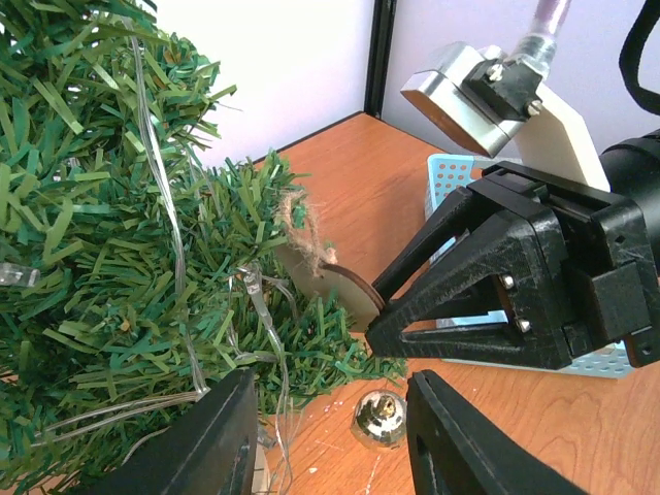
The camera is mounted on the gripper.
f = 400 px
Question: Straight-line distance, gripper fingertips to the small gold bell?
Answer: 7 inches

